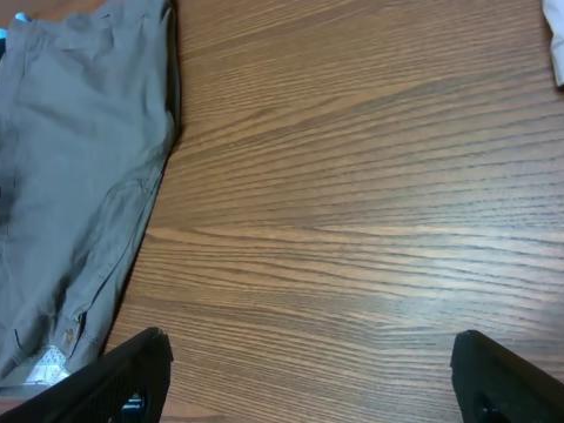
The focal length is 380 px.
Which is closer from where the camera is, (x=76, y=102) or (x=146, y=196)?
(x=146, y=196)

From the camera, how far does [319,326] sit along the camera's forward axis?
30.5 centimetres

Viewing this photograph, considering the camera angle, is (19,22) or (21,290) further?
(19,22)

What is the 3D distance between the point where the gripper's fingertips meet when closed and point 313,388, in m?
0.227

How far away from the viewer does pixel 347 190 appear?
319mm

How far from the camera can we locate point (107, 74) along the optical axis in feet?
1.634

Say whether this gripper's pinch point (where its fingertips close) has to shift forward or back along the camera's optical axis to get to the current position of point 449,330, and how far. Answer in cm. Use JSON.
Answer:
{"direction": "forward", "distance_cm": 16.1}

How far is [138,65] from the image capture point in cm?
47.3

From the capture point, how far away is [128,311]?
415 mm

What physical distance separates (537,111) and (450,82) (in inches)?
2.67

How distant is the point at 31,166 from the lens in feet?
1.769

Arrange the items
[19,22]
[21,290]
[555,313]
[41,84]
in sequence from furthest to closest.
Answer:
1. [19,22]
2. [41,84]
3. [21,290]
4. [555,313]

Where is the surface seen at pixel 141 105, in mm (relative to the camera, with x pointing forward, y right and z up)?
(456, -163, 124)

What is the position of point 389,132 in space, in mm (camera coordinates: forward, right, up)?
(311, 90, 66)

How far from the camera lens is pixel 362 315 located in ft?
0.948

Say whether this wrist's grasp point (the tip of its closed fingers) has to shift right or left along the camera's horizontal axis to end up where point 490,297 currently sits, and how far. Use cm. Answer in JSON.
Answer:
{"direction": "right", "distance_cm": 13.4}

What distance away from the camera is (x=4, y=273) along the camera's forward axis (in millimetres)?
511

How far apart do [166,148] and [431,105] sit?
0.931 feet

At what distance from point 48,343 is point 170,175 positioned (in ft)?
0.794

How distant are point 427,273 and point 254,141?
0.680 feet

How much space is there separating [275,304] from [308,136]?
15.4cm

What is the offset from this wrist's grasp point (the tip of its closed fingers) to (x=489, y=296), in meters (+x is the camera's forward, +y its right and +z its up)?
(0.153, 0.134, -0.023)

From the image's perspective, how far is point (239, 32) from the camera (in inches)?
16.91

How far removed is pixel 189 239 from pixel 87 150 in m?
0.203

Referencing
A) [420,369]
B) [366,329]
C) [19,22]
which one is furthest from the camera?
[19,22]

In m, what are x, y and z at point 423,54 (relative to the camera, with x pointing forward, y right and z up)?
(0.311, 0.119, 0.132)

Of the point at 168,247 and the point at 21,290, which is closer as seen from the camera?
the point at 168,247
